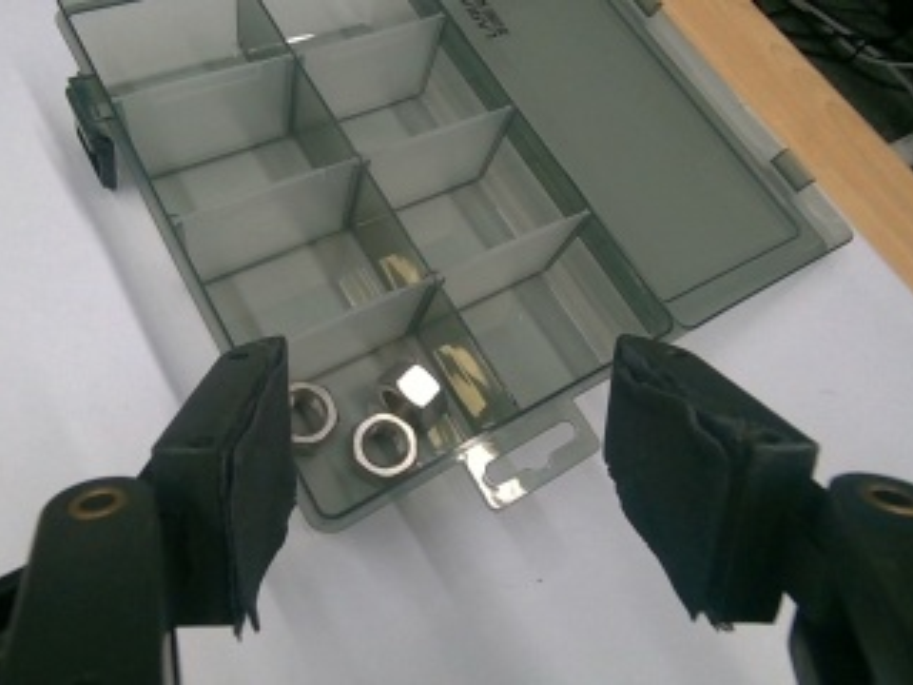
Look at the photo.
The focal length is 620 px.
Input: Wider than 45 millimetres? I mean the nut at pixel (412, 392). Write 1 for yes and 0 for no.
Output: 0
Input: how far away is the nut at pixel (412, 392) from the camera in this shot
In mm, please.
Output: About 198 millimetres.
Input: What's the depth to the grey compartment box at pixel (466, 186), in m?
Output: About 0.26 metres.
